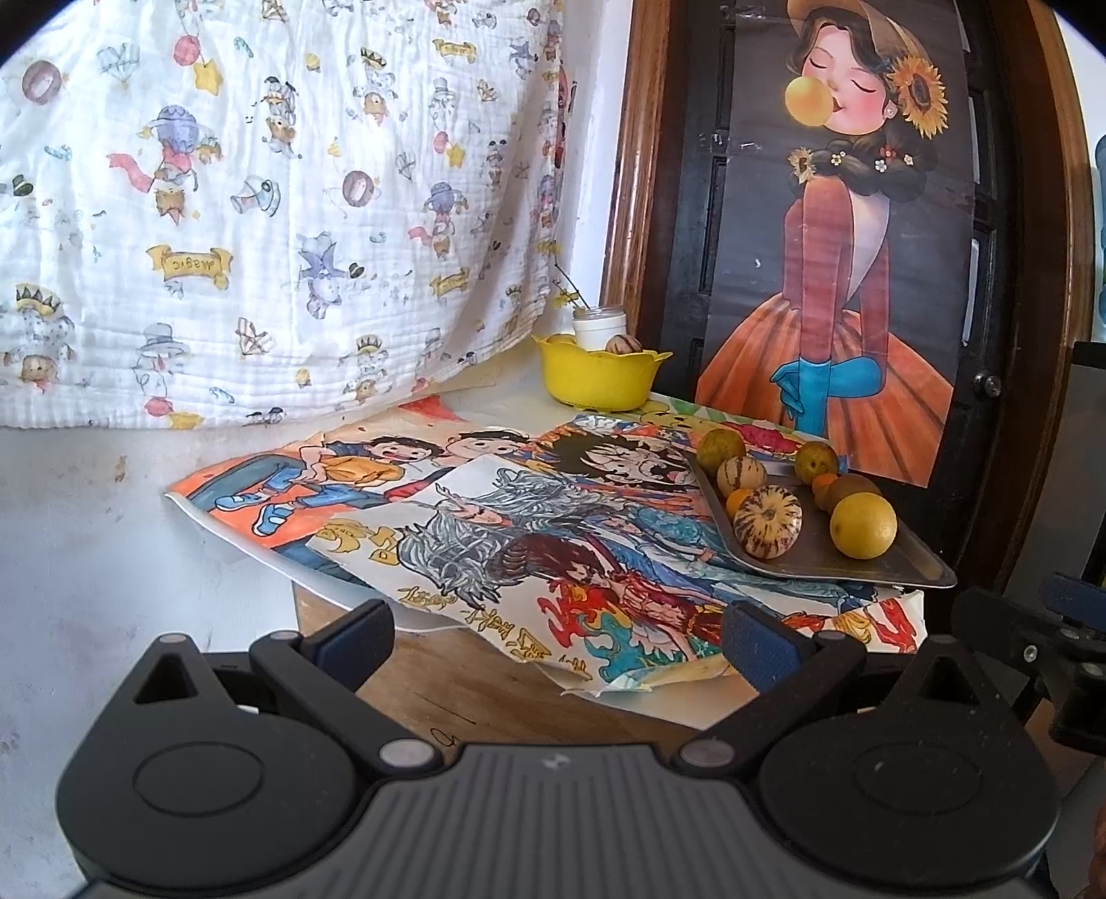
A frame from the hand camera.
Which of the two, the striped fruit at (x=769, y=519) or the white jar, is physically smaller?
The striped fruit
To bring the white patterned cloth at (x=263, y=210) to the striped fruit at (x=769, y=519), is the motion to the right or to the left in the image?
Right
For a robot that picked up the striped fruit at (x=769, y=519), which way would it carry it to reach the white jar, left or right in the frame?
Left
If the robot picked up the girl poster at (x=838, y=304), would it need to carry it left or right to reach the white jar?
Left
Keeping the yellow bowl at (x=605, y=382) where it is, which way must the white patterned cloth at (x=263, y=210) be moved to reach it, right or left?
Right
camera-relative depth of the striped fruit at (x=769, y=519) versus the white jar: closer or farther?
Closer
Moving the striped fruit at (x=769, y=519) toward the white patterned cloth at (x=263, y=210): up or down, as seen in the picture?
Up
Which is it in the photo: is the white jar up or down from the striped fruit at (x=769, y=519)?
Up
